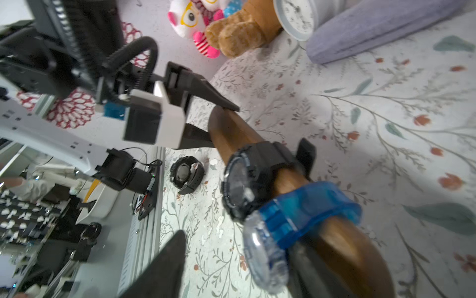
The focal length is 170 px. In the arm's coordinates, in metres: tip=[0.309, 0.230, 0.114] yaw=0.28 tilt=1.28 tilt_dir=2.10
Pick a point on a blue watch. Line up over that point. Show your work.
Blue watch: at (276, 225)
Going straight down, the gripper lands at: (309, 267)
Error right in the picture ~ 0.028 m (as if seen from straight overhead; perspective puts the point's pixel left of the landing spot)
Error up in the picture ~ 0.001 m
Picture right, in the arm's axes = (cos(yaw), sin(yaw)) = (cos(0.28), sin(0.28)) = (0.961, 0.276)
Picture up, in the arm's axes = (-sin(yaw), cos(yaw)) = (-0.276, 0.961)
Move = error right * picture right + error up * picture up = 0.028 * (0.961, 0.276) + 0.001 * (-0.276, 0.961) = (0.027, 0.009) m
Target = tip + move = (0.309, 0.230) + (0.027, 0.009) = (0.336, 0.239) m
Length of the move = sqrt(0.027**2 + 0.009**2) = 0.028 m
Lined up already (within 0.02 m)? 0.028 >= 0.02, so no
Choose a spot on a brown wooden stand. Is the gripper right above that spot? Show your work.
Brown wooden stand: at (347, 251)
Going straight down, the gripper lands at: (309, 267)
Error right in the picture ~ 0.050 m
Error up in the picture ~ -0.009 m (as if seen from straight overhead; perspective puts the point's pixel above the landing spot)
Picture right, in the arm's axes = (cos(yaw), sin(yaw)) = (cos(0.28), sin(0.28)) = (0.961, 0.276)
Picture up, in the arm's axes = (-sin(yaw), cos(yaw)) = (-0.276, 0.961)
Move = error right * picture right + error up * picture up = 0.050 * (0.961, 0.276) + (-0.009) * (-0.276, 0.961) = (0.051, 0.005) m
Target = tip + move = (0.309, 0.230) + (0.051, 0.005) = (0.360, 0.235) m
Length of the move = sqrt(0.051**2 + 0.005**2) = 0.051 m
Lined up (within 0.02 m)? 0.051 >= 0.02, so no
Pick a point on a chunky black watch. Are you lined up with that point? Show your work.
Chunky black watch: at (187, 171)
Going straight down, the gripper lands at: (309, 267)
Error right in the picture ~ -0.226 m
Error up in the picture ~ 0.189 m
Picture right, in the arm's axes = (cos(yaw), sin(yaw)) = (cos(0.28), sin(0.28)) = (0.961, 0.276)
Picture up, in the arm's axes = (-sin(yaw), cos(yaw)) = (-0.276, 0.961)
Move = error right * picture right + error up * picture up = -0.226 * (0.961, 0.276) + 0.189 * (-0.276, 0.961) = (-0.269, 0.119) m
Target = tip + move = (0.309, 0.230) + (-0.269, 0.119) = (0.040, 0.349) m
Length of the move = sqrt((-0.269)**2 + 0.119**2) = 0.294 m
Lined up (within 0.02 m)? 0.294 >= 0.02, so no
